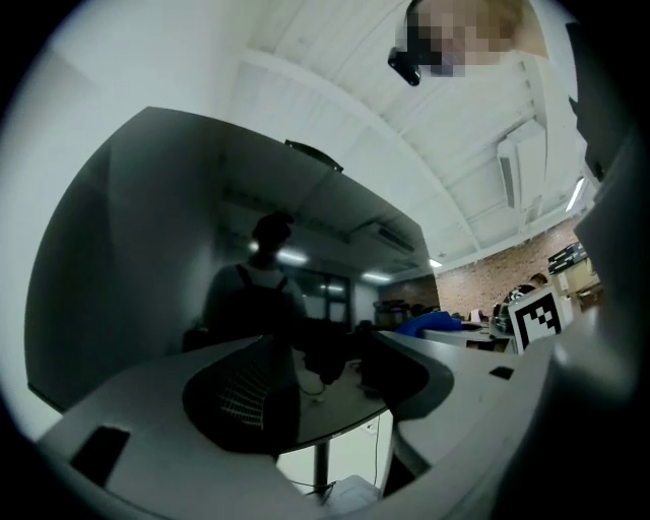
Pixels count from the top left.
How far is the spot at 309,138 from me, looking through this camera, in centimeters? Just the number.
134

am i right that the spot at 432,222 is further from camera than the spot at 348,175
Yes

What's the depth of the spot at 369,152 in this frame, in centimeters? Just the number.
147

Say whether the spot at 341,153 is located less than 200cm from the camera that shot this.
Yes

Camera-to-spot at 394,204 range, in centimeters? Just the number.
224

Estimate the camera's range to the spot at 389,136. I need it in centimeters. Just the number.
116

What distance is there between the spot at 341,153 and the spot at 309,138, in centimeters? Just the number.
39

